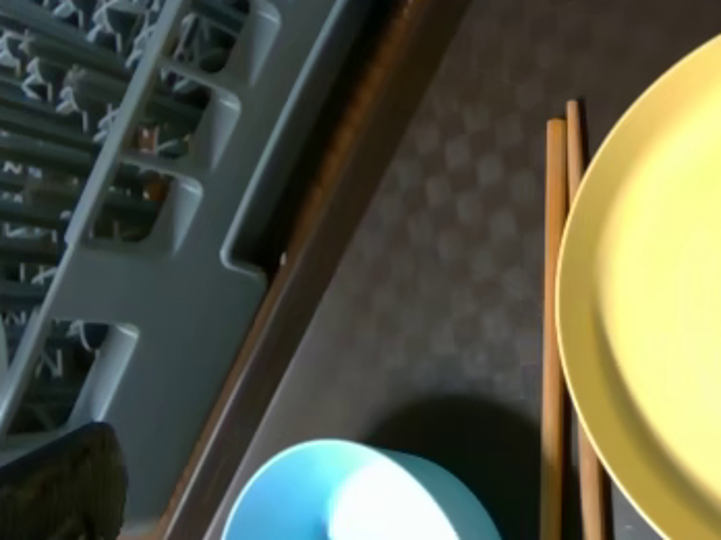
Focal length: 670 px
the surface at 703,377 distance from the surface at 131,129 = 22.2cm
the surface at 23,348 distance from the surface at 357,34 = 19.0cm
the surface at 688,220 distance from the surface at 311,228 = 17.2cm
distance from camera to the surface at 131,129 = 26.1cm
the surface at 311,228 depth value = 32.5cm
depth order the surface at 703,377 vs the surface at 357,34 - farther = the surface at 357,34
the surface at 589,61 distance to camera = 24.9cm
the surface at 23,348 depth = 28.1cm
